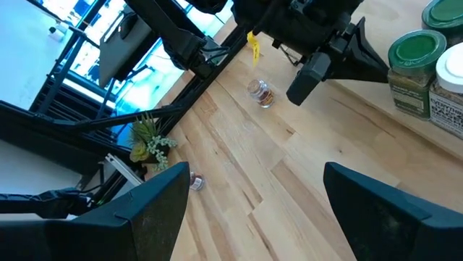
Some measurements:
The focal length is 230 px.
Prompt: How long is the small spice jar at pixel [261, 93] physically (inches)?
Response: 2.6 inches.

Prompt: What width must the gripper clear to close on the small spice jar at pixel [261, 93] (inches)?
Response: 1.5 inches.

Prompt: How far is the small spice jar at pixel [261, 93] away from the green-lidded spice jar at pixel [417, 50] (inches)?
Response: 11.7 inches.

